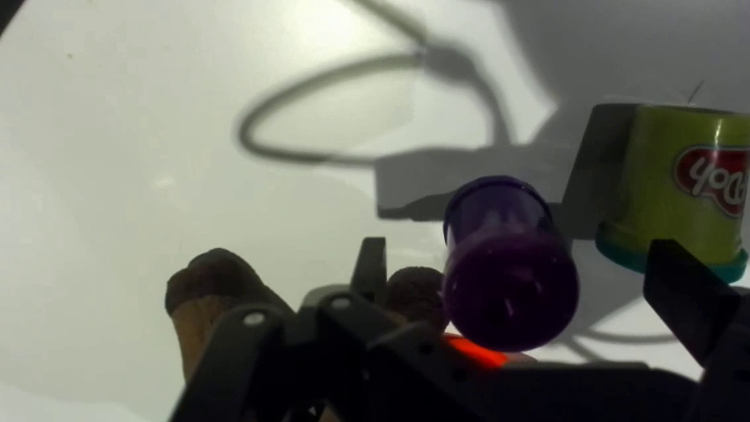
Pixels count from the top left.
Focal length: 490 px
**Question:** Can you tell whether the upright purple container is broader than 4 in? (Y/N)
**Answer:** N.

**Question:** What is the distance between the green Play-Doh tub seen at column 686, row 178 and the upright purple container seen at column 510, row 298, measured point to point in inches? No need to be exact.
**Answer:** 3

